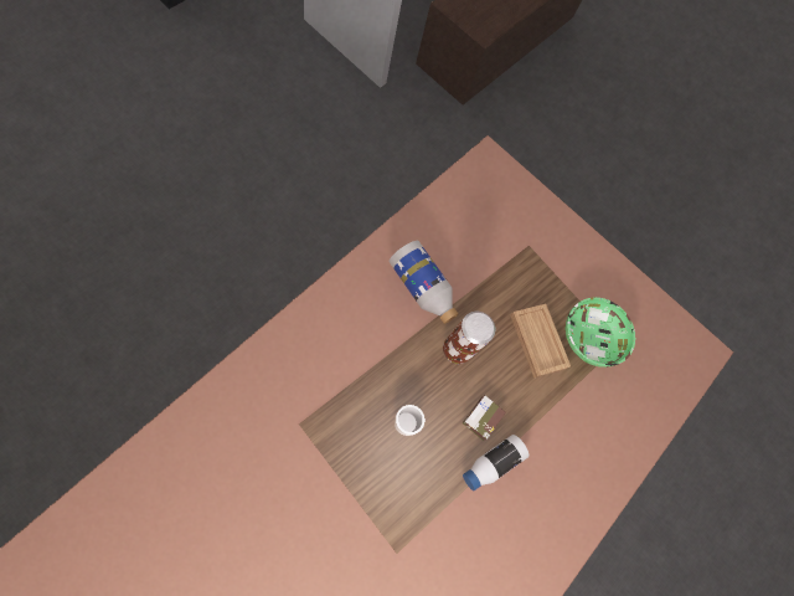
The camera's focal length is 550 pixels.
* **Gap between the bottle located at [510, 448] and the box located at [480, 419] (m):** 0.016m
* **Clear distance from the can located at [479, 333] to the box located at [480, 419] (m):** 0.064m
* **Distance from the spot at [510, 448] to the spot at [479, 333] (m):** 0.197m
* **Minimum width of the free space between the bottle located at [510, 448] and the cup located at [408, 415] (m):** 0.096m
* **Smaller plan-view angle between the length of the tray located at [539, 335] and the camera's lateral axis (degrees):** 73 deg
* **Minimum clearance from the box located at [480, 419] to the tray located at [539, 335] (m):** 0.090m
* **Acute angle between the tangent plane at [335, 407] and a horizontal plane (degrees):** 0 deg
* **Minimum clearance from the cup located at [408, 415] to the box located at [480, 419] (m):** 0.072m
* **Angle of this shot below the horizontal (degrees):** 68 deg
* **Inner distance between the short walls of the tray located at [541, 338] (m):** 0.104m
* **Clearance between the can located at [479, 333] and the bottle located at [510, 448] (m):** 0.140m
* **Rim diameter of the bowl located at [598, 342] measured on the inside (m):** 0.119m
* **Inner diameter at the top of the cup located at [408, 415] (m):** 0.039m
